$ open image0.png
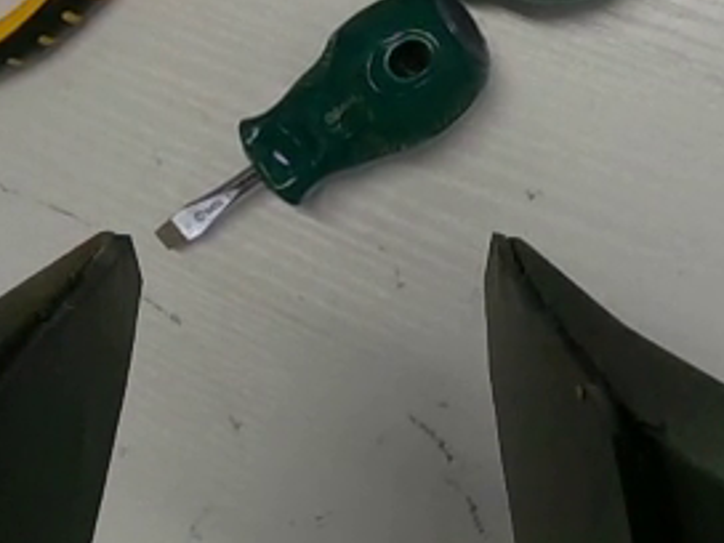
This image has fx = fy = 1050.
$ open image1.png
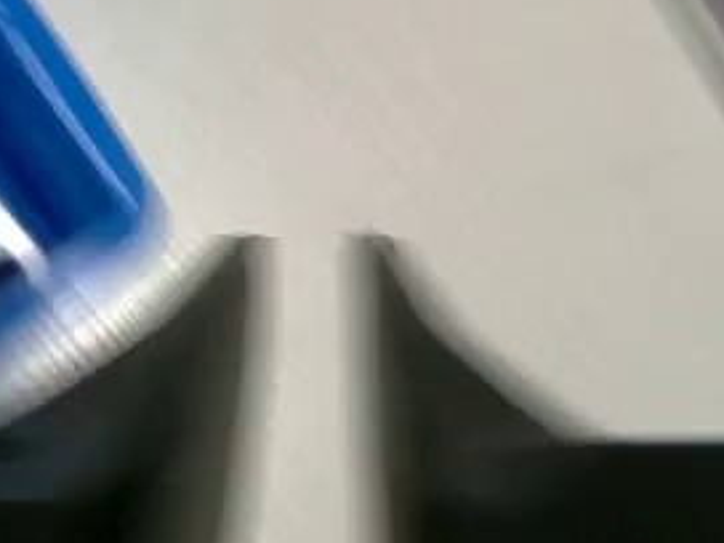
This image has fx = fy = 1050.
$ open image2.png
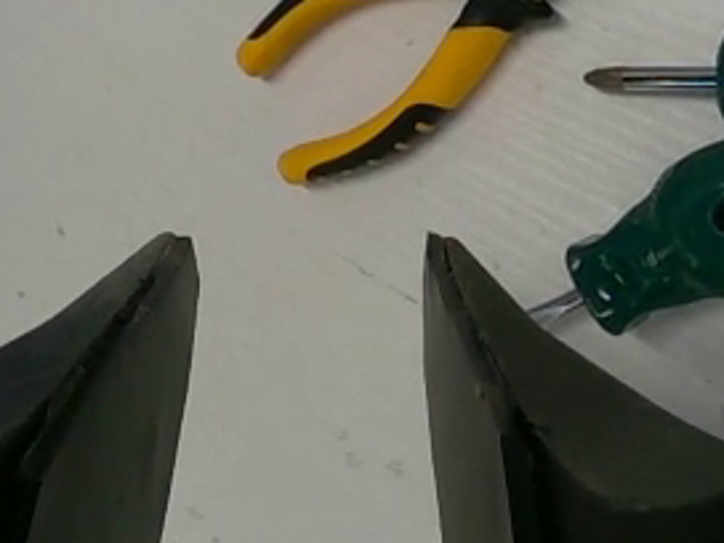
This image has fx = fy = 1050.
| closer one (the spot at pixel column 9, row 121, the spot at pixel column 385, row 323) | The spot at pixel column 385, row 323. |
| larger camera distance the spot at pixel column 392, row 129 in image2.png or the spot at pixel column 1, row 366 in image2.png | The spot at pixel column 392, row 129 in image2.png. |
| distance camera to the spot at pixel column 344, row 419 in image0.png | 27.6 cm. |
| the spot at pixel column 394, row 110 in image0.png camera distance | 23.0 cm. |
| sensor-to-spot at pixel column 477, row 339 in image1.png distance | 39.2 cm. |
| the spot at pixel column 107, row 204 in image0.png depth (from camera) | 27.6 cm. |
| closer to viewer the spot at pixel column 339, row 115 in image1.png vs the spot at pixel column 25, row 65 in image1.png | The spot at pixel column 25, row 65 in image1.png. |
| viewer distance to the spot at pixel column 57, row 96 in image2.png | 37.9 cm. |
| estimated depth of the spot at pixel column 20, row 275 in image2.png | 40.5 cm. |
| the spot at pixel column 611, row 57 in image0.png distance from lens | 24.8 cm. |
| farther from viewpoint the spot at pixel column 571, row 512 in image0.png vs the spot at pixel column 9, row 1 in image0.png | The spot at pixel column 9, row 1 in image0.png. |
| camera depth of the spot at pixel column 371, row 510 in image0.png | 27.9 cm. |
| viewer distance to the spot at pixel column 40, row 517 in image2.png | 7.8 cm. |
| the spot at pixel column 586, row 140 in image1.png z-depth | 41.5 cm. |
